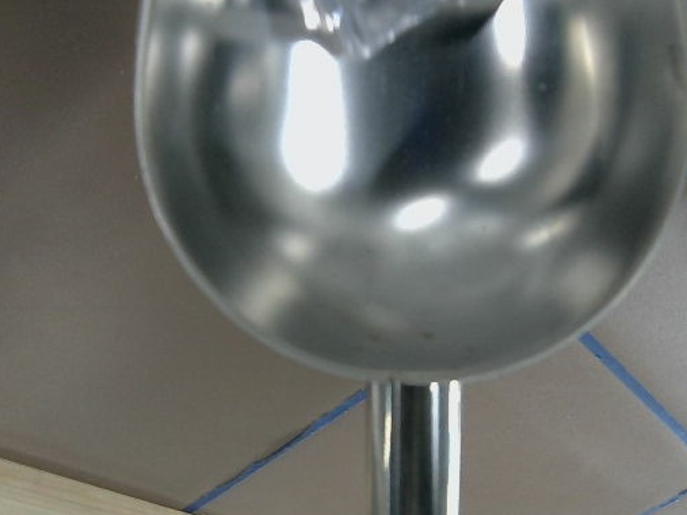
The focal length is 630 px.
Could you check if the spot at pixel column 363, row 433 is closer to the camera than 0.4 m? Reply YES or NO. NO
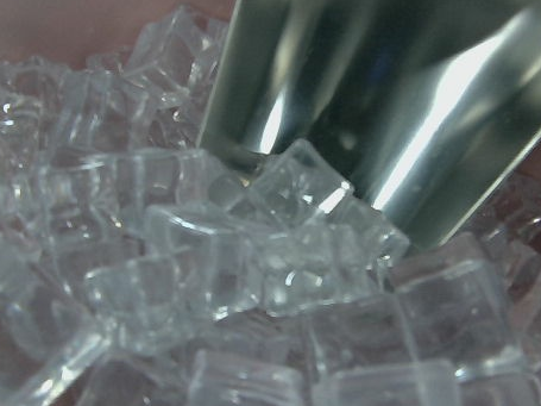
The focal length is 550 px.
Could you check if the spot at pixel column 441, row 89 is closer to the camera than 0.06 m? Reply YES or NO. NO
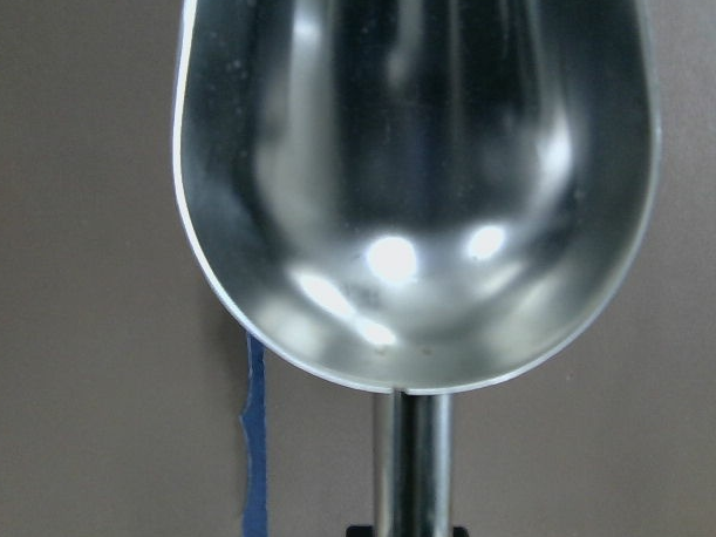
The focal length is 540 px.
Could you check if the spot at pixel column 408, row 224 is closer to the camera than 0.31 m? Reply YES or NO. YES
